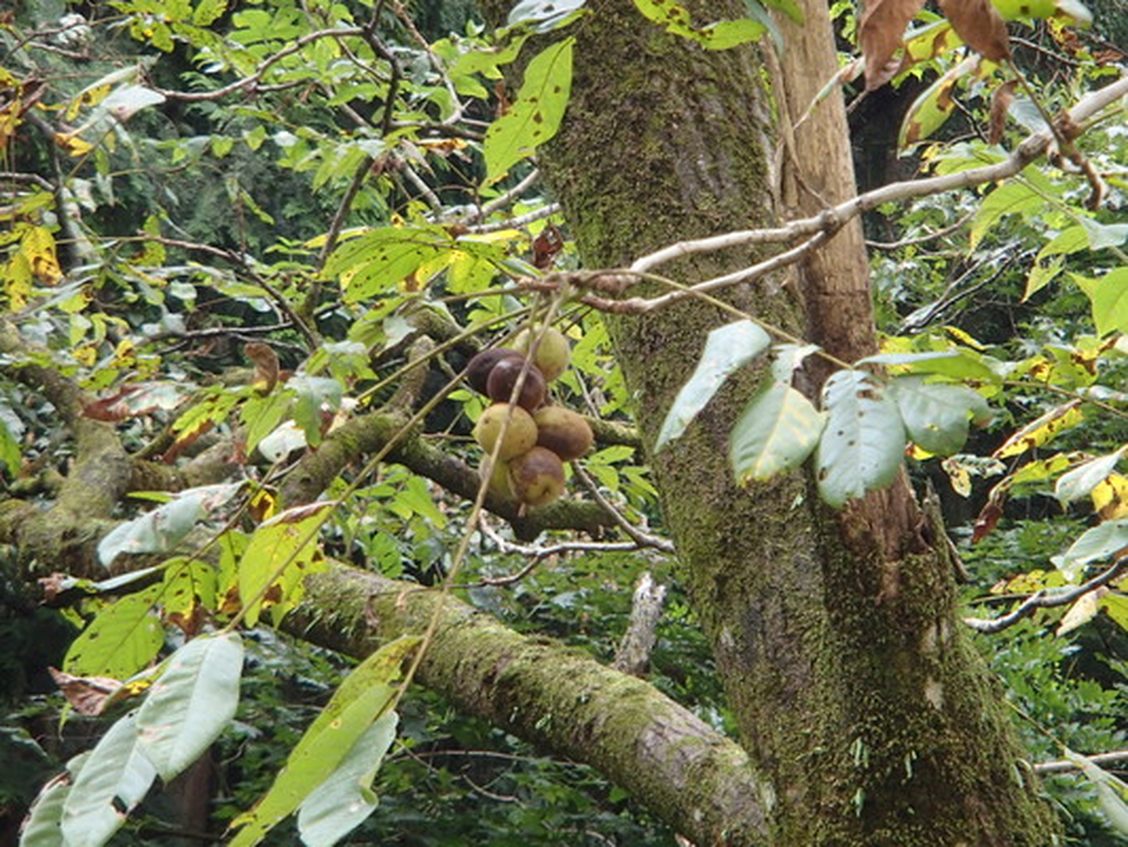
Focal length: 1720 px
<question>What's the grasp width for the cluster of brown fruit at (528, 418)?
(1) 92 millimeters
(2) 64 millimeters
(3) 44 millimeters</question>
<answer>(2)</answer>
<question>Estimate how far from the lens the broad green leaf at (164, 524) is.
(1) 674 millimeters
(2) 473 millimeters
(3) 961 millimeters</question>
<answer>(3)</answer>
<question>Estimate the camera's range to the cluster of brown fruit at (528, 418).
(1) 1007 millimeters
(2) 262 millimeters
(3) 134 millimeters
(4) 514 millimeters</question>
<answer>(1)</answer>
